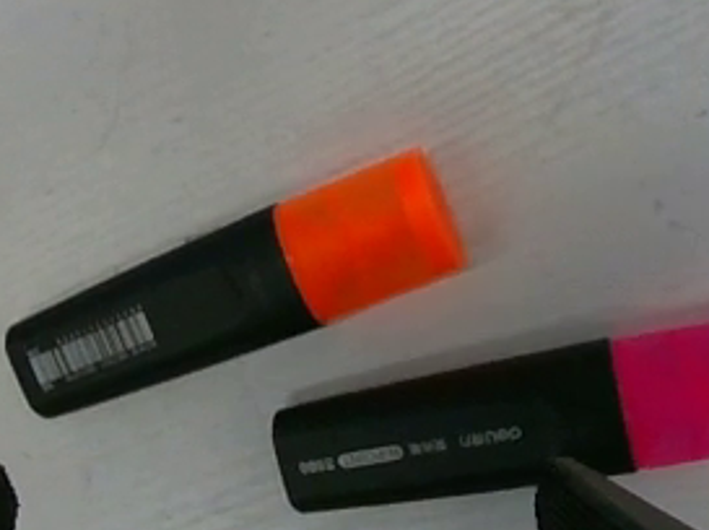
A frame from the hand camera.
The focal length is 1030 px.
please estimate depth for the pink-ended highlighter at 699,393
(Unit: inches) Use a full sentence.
Relative to the camera, the pink-ended highlighter at 699,393 sits at a depth of 7.6 inches.
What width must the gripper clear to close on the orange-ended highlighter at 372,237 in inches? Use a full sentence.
The width of the orange-ended highlighter at 372,237 is 1.0 inches.
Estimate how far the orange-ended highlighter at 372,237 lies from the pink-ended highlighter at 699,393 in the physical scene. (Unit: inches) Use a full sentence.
The vector from the pink-ended highlighter at 699,393 to the orange-ended highlighter at 372,237 has a length of 2.7 inches.
